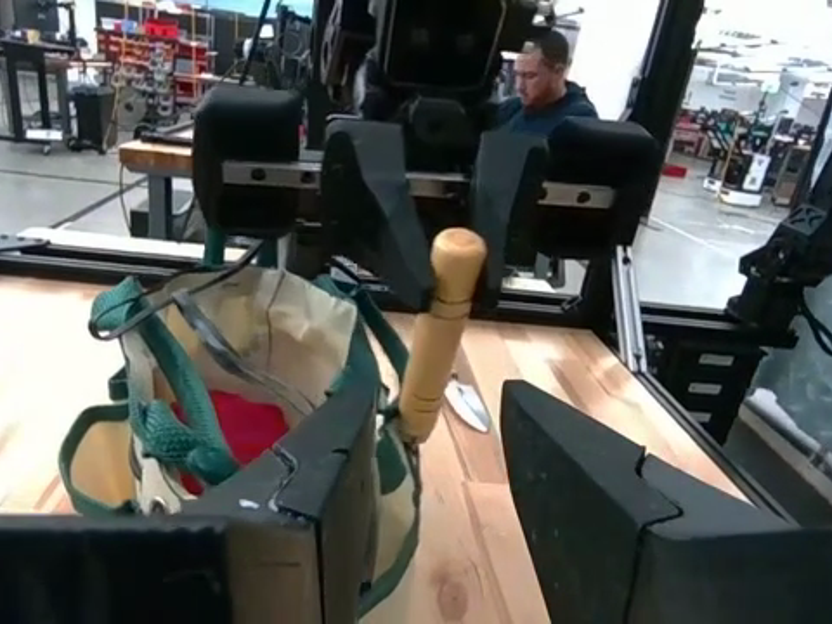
The gripper needs to line up with the handle at pixel <460, 252>; what side-to-side move does that take (cm)? Format: JSON Use signs: + is left.

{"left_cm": -1.2}

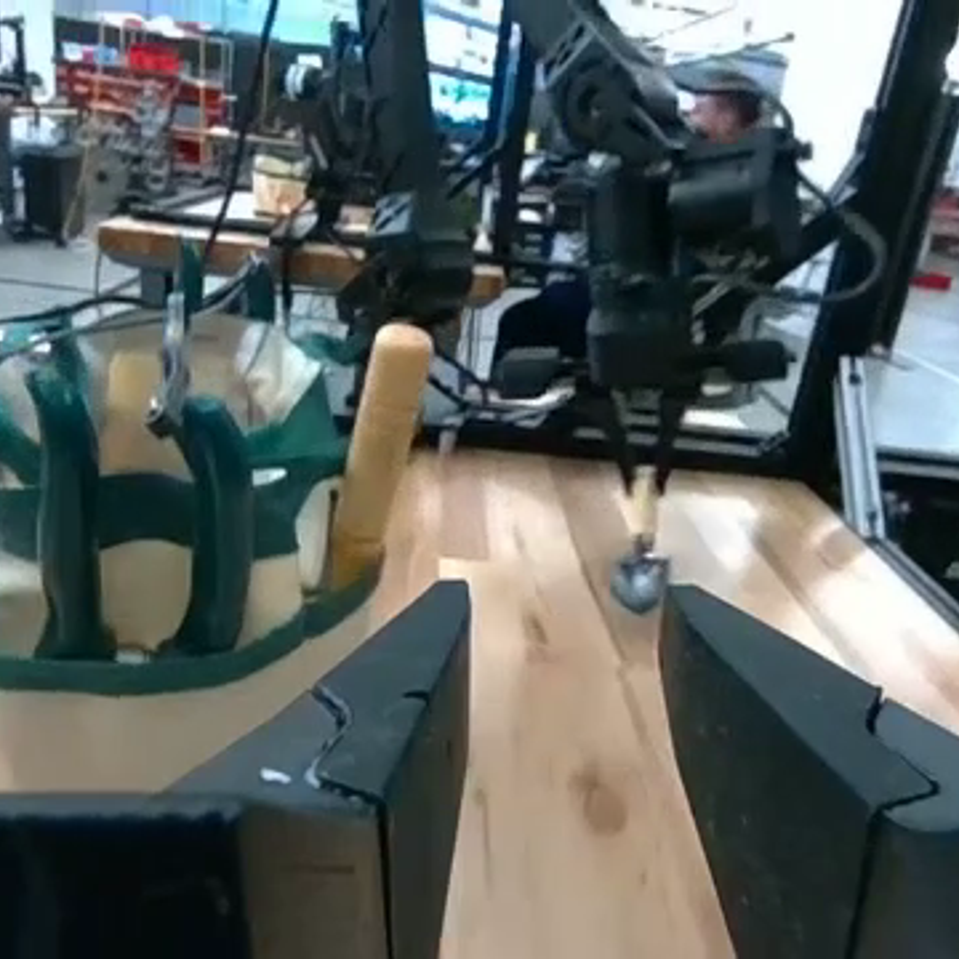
The gripper needs to line up with the bag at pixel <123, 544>; what side-to-side move does that take (cm)? Format: JSON Positive means left.

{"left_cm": 10.1}

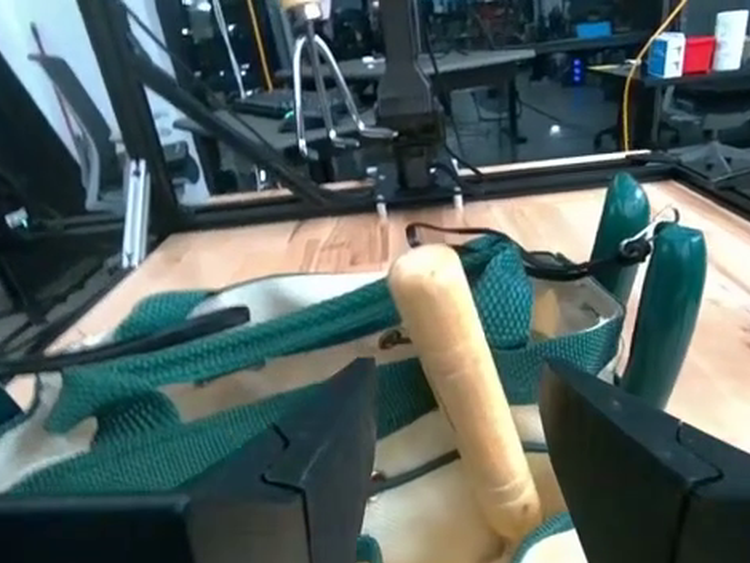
The gripper needs to line up with the wooden handle at pixel <427, 280>; what side-to-side move does that take (cm)? Format: JSON Positive means left.

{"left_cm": 0.8}

